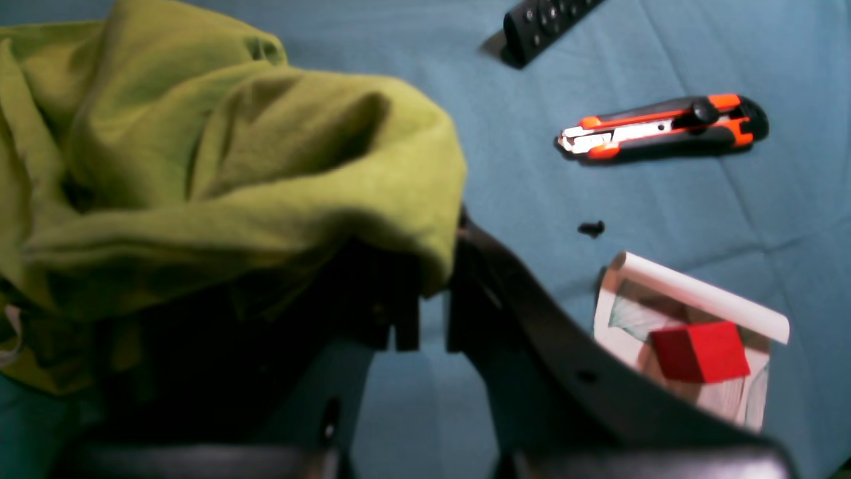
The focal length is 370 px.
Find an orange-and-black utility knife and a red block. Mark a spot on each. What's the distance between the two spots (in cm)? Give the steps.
Orange-and-black utility knife: pixel (665, 126), depth ~ 25.5 cm
Red block: pixel (698, 349), depth ~ 19.7 cm
Difference in the image plane ~ 14.1 cm
Depth difference = 25.5 - 19.7 = 5.8 cm
Total distance = sqrt(difference in the image plane**2 + depth difference**2) = sqrt(14.1**2 + 5.8**2) = 15.2 cm
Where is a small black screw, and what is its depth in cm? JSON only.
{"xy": [592, 230], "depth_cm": 24.6}
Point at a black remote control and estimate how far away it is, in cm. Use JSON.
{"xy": [541, 22], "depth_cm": 26.7}
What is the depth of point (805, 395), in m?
0.230
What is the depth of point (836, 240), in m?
0.262
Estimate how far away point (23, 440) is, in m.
0.174
